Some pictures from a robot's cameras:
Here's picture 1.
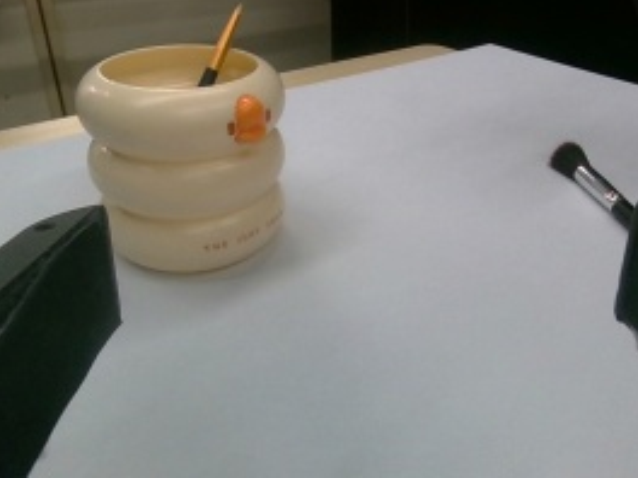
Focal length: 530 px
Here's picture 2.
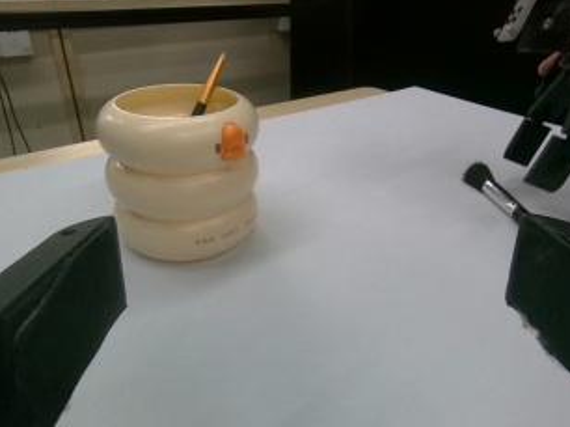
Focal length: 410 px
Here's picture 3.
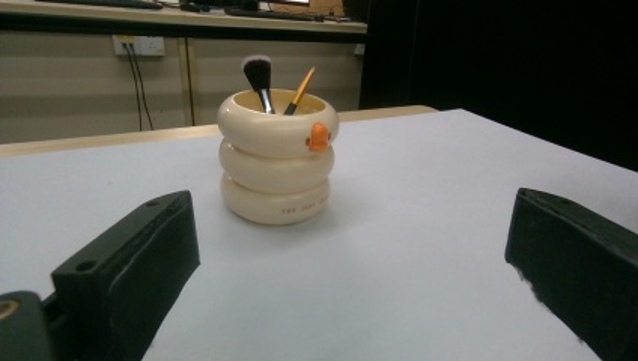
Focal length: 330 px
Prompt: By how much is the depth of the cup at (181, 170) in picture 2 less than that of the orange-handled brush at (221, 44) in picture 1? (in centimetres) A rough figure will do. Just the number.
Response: 6

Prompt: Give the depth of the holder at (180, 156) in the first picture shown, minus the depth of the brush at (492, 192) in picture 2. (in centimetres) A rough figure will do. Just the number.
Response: -12

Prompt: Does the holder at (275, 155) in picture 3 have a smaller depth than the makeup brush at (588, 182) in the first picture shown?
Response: Yes

